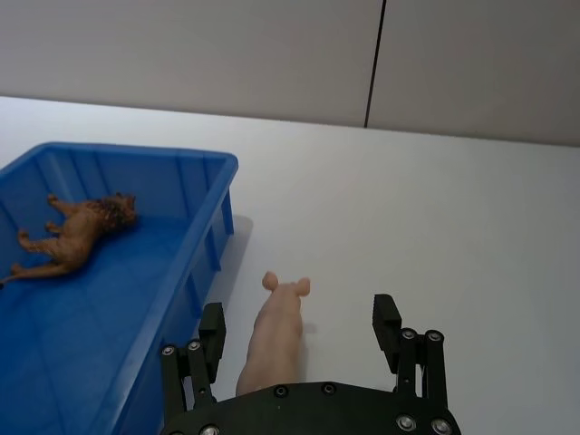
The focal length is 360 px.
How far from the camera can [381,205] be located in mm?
371

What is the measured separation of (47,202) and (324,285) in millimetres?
248

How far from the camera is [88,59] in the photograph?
0.536 metres

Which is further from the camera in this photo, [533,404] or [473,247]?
[473,247]

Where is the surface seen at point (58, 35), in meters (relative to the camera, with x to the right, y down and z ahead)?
(-0.339, -0.269, 0.522)

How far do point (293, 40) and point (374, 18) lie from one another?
10.6 cm

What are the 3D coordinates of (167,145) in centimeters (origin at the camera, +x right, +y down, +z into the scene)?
(-15.9, -9.5, 46.8)

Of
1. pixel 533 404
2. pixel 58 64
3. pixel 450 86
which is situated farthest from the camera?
pixel 58 64

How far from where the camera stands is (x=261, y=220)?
0.348 metres

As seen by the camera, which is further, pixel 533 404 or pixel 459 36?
pixel 459 36

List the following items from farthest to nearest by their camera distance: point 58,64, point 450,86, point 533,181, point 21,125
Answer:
point 58,64
point 21,125
point 450,86
point 533,181

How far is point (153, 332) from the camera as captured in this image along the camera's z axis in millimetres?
166

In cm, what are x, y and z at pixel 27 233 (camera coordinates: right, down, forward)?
(-20.7, 1.2, 28.1)

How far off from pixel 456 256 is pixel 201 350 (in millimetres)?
246

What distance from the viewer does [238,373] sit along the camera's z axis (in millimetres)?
227

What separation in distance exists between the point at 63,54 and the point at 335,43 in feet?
1.352

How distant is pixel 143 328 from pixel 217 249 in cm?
11.4

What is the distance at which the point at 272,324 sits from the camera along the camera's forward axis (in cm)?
19.8

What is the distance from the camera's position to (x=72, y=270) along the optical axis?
27.5 cm

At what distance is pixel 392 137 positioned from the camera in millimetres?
490

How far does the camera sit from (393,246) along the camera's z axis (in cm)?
32.1

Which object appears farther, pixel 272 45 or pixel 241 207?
pixel 272 45

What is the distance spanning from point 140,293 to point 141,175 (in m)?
0.105
